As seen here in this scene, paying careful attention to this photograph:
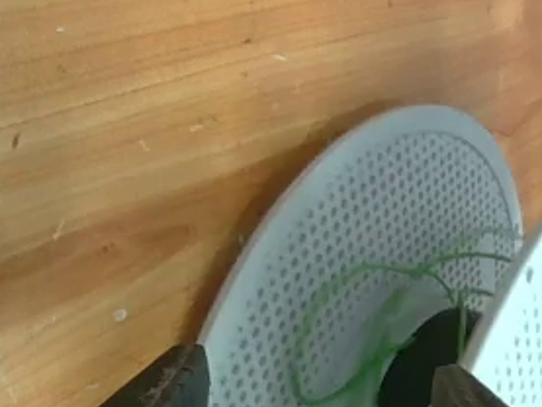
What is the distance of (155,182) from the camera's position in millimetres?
188

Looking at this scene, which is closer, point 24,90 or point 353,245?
point 24,90

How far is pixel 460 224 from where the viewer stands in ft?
0.95

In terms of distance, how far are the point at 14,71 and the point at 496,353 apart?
0.11m

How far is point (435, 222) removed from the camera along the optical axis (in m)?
0.28

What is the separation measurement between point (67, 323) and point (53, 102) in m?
0.04

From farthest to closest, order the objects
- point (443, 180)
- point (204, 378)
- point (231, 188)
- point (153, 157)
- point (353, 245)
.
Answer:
point (443, 180) → point (353, 245) → point (231, 188) → point (153, 157) → point (204, 378)

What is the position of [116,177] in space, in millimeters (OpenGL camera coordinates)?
(-32, 5, -179)

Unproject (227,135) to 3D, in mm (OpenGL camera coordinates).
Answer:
(-10, 16, -203)

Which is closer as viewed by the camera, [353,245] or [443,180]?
[353,245]

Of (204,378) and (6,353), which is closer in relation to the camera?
(204,378)

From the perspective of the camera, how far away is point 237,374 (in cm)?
21.3

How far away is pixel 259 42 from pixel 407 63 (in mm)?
70

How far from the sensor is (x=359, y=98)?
0.792 ft

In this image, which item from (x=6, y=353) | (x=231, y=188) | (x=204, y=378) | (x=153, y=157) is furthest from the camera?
(x=231, y=188)

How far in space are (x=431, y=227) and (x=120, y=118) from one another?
0.428 ft

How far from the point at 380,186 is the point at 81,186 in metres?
0.10

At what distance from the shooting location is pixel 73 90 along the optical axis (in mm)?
168

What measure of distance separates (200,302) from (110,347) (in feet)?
0.09

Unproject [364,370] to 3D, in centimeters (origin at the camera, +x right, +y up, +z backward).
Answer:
(2.9, -5.2, -25.8)

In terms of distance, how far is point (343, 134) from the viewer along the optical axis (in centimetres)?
23.5

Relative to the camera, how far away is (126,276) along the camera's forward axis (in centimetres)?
18.5

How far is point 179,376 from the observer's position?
127 millimetres
